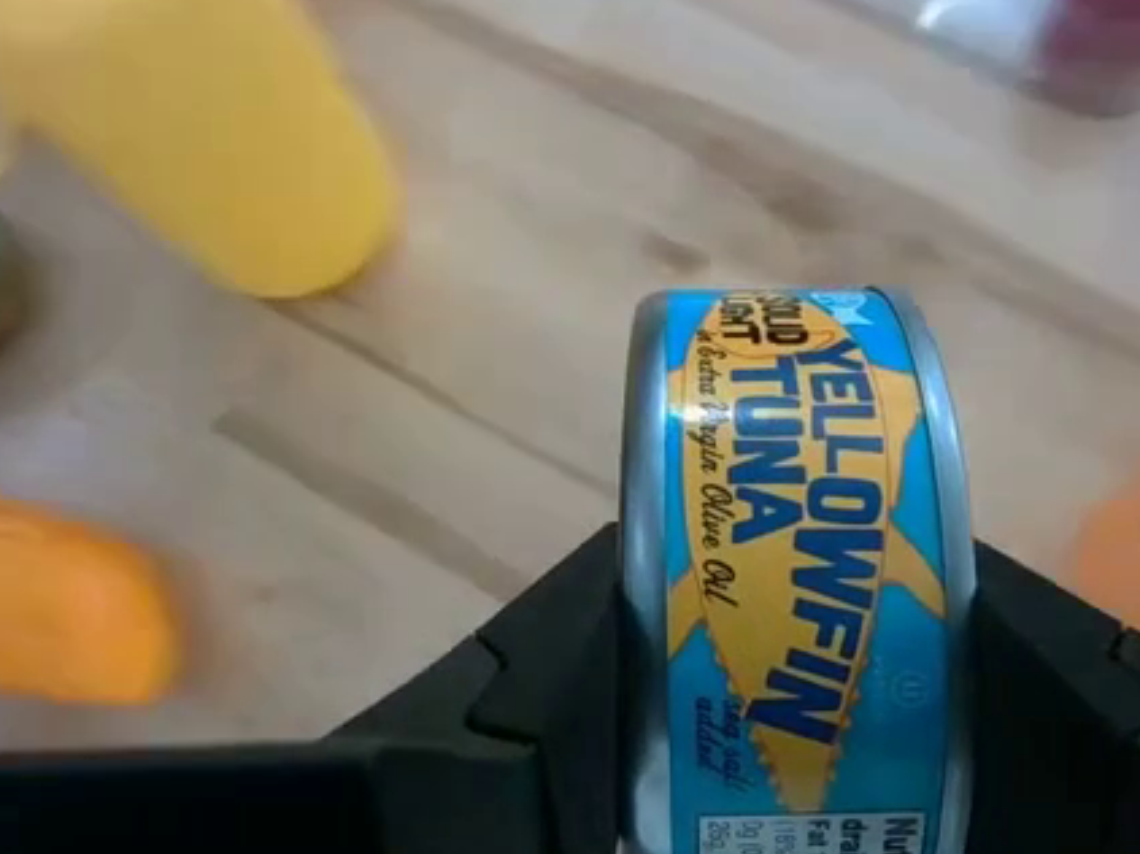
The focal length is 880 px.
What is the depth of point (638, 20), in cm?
32.6
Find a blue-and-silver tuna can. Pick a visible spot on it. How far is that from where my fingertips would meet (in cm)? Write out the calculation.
Where the fingertips would meet: at (791, 566), depth ≈ 10.9 cm
Blue-and-silver tuna can: at (798, 547), depth ≈ 8.3 cm
Ahead = object depth - fingertip depth = 8.3 - 10.9 = -2.6 cm
Right of the fingertips ≈ -0.2 cm
Down from the fingertips ≈ -0.6 cm
Distance = √(ahead² + right² + down²) = √((-2.6)² + (-0.2)² + (-0.6)²) = 2.7 cm
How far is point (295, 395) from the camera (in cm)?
28.6
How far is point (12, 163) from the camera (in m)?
0.306
